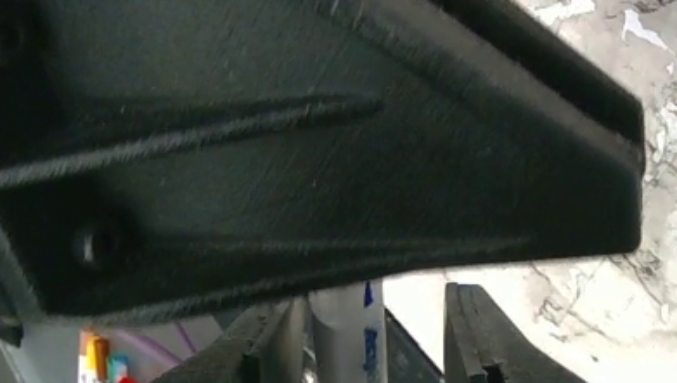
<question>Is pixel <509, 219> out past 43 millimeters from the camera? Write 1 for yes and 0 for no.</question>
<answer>1</answer>
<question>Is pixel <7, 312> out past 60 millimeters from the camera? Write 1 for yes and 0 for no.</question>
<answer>1</answer>
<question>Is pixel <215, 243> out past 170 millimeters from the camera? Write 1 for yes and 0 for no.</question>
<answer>0</answer>
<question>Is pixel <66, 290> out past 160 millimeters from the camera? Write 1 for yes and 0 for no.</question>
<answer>0</answer>
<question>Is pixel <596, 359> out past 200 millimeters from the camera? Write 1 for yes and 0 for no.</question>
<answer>1</answer>
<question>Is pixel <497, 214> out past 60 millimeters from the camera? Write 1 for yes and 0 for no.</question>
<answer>1</answer>
